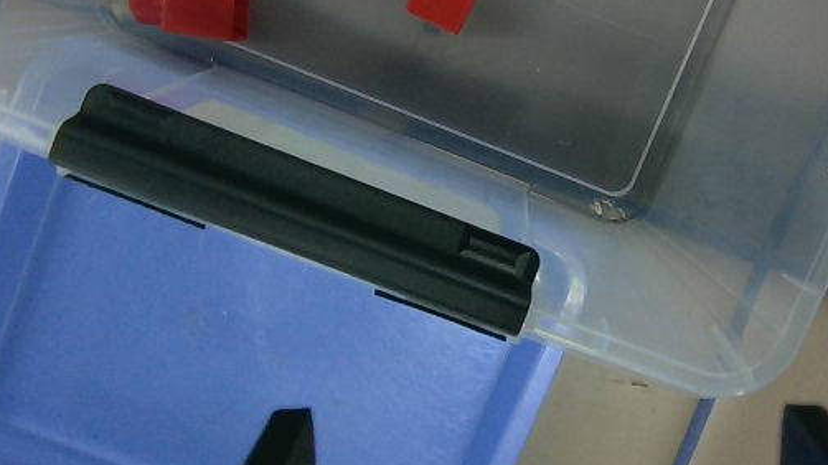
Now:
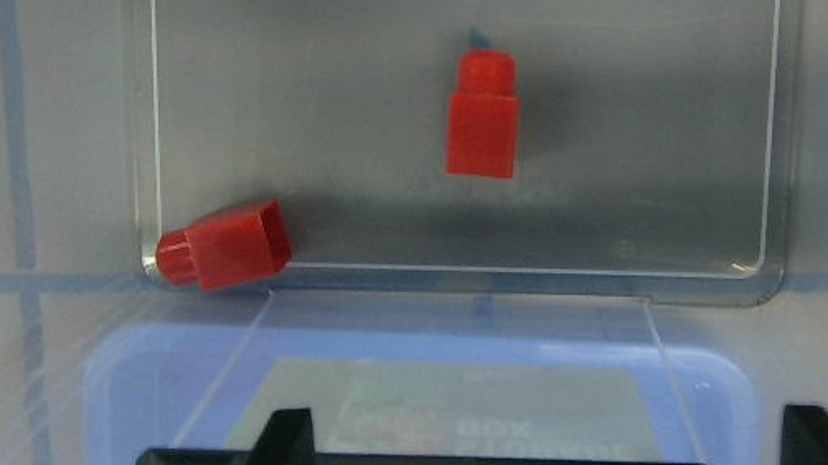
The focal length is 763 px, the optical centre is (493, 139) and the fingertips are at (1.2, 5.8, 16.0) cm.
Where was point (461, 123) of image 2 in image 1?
out of view
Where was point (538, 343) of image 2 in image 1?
[429, 178]
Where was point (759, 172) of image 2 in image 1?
[654, 116]
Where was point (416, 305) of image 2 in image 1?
[336, 119]
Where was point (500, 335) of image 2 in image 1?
[399, 160]
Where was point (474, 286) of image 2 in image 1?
[390, 123]
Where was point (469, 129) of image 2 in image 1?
out of view
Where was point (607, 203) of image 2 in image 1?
[525, 95]
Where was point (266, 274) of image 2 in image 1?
[222, 40]
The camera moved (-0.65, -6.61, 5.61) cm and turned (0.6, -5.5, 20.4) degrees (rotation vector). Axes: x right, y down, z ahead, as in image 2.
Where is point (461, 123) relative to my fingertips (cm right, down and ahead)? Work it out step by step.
In image 1: out of view, so can't triangulate
Depth ≈ 34.6 cm
Right of the camera = (x − centre x) × depth ÷ focal length = (461 − 493) × 34.6 ÷ 763 = -1.5 cm
Down from the camera = (y − centre y) × depth ÷ focal length = (123 − 139) × 34.6 ÷ 763 = -0.7 cm
From the fingertips = (right, down, depth) − fingertips = (-1.5, -0.7, 34.6) − (1.2, 5.8, 16.0) = (-2.7, -6.5, 18.6) cm
Is that point where the fingertips would close? no
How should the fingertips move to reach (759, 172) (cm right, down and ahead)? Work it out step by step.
In image 1: (654, 116)
Lens distortion: small
Corrected for the turn = (654, 116) rotated by (-0.6, 5.5, -20.4) degrees = (713, 54)
Disparity in y = 54 − 172 = -118 px
Pixels from centre = 54 − 139 = -85 px
Depth = (focal length × move down − pixels from centre × move ahead) ÷ disparity = (763 × (-6.61) − (-85) × 5.61) ÷ (-118) = (-5043.43 − (-476.85)) ÷ (-118) = -4566.58 ÷ (-118) = 38.7 cm
Right of the camera = (x − centre x) × depth ÷ focal length = (759 − 493) × 38.7 ÷ 763 = 13.5 cm
Down from the camera = (y − centre y) × depth ÷ focal length = (172 − 139) × 38.7 ÷ 763 = 1.7 cm
From the fingertips = (right, down, depth) − fingertips = (13.5, 1.7, 38.7) − (1.2, 5.8, 16.0) = (12.3, -4.1, 22.7) cm
Is that point where the fingertips would close? no
